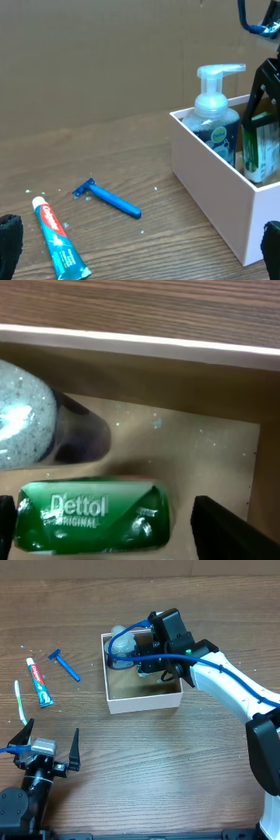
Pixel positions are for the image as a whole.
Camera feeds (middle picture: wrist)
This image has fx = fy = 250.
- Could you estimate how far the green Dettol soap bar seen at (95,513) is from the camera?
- approximately 0.086 m
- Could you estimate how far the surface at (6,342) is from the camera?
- approximately 0.104 m
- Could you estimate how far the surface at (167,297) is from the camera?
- approximately 0.201 m
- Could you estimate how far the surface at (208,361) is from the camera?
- approximately 0.096 m
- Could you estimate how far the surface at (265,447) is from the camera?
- approximately 0.165 m
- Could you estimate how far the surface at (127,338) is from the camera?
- approximately 0.089 m
